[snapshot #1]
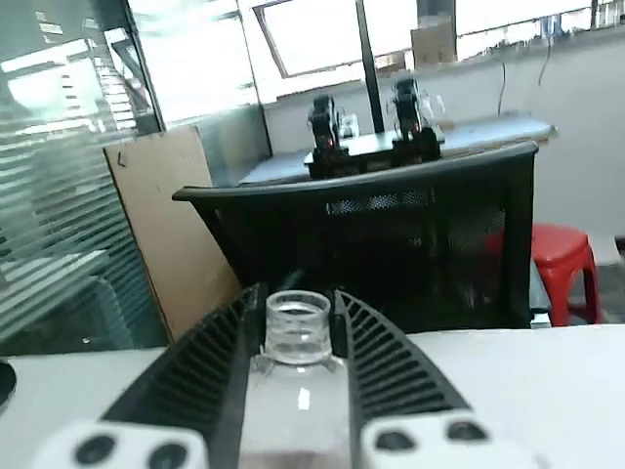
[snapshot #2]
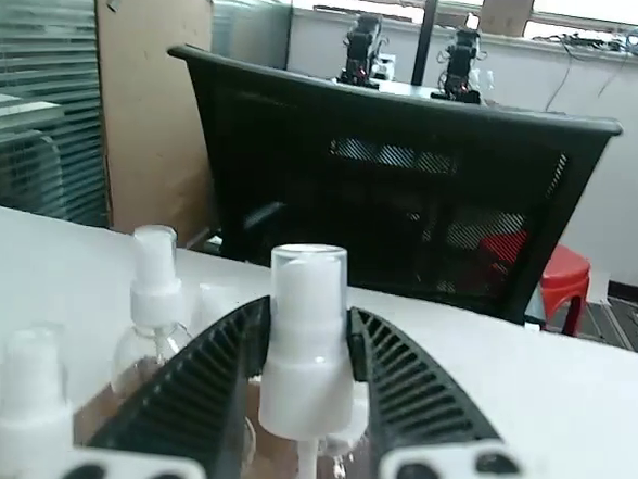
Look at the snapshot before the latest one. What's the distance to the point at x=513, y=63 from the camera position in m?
approximately 1.74 m

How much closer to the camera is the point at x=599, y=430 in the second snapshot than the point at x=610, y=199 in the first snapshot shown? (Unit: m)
1.44 m

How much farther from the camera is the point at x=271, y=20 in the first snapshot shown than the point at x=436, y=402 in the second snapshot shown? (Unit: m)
1.78 m

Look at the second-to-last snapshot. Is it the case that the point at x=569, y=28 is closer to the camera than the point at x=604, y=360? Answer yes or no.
no

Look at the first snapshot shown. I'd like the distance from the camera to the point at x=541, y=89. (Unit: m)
approximately 1.75 m

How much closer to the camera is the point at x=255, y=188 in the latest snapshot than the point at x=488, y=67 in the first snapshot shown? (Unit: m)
1.09 m

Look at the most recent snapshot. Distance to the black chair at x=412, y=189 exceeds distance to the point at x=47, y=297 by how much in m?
approximately 0.15 m

